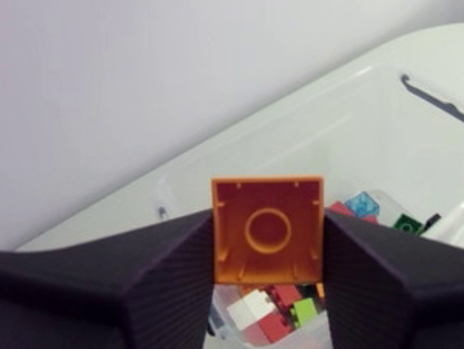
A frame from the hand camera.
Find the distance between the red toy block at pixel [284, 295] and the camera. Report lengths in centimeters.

32.6 cm

